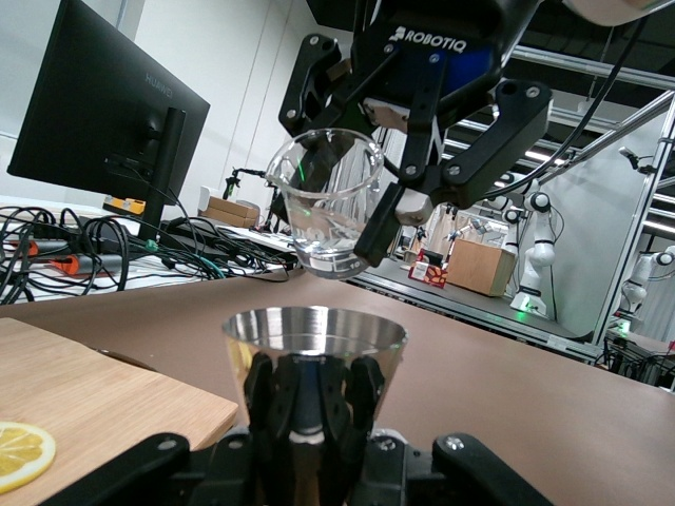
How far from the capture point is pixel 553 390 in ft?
2.555

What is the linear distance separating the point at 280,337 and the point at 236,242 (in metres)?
1.072

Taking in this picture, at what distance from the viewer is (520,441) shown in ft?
1.602

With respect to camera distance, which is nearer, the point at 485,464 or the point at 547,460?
the point at 485,464

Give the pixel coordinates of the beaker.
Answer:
(325, 201)

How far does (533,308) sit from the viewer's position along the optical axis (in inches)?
93.94

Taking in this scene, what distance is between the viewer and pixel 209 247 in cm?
109.3

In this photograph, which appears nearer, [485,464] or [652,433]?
[485,464]

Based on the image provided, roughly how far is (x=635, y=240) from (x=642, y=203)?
0.162m

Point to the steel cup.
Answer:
(314, 349)

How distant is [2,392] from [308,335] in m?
0.248

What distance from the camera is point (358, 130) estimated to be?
0.241 metres

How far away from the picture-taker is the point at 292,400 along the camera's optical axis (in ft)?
0.299

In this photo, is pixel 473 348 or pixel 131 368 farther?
pixel 473 348

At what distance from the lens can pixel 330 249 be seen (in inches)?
8.38

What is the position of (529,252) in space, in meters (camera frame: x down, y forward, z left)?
(-0.031, 2.461, -1.140)

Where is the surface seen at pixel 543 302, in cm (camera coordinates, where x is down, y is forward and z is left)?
(26.7, 244.1, -121.4)

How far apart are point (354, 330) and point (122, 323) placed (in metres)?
0.426

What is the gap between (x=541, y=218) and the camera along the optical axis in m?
2.445
